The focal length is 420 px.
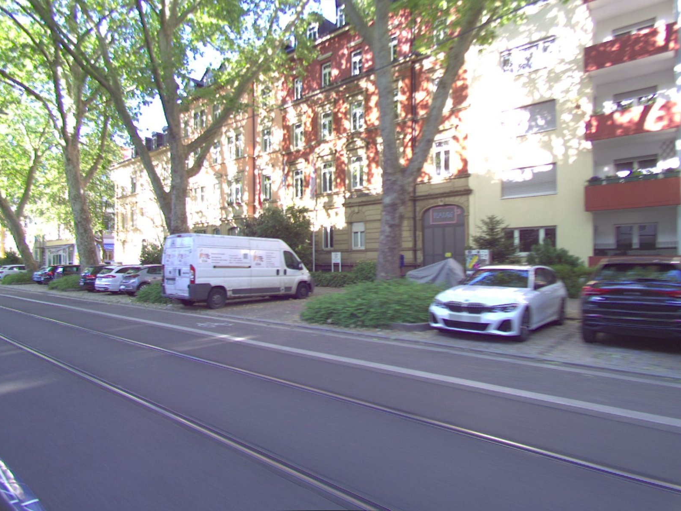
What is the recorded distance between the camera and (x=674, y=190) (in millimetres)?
15540

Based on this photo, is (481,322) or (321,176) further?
(321,176)

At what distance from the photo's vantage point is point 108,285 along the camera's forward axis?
20.5 m

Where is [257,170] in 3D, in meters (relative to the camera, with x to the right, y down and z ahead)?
(-6.32, -6.30, 32.18)

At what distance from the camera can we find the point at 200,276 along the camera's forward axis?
13545mm

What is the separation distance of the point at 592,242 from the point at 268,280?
1341 cm

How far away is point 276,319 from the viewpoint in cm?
1195

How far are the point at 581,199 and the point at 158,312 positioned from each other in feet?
56.6

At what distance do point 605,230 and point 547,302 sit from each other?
12107 millimetres

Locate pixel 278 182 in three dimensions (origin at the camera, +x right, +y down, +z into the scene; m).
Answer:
(-4.56, -5.17, 30.74)

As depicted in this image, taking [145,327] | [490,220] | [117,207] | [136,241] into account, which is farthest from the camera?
[117,207]

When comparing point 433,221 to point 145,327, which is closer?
point 145,327

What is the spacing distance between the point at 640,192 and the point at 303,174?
67.4 ft

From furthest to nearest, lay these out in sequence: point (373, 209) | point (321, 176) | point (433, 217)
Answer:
point (321, 176)
point (373, 209)
point (433, 217)

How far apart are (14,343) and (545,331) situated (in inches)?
423

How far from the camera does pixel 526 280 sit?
32.5 ft

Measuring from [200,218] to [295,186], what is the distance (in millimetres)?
10799

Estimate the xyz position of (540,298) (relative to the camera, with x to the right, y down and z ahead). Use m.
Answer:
(3.98, 0.83, 8.56)

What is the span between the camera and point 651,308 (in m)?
6.97

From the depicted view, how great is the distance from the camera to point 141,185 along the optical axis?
147 ft

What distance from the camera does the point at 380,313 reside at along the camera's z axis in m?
9.68

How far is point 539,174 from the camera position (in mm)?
19359
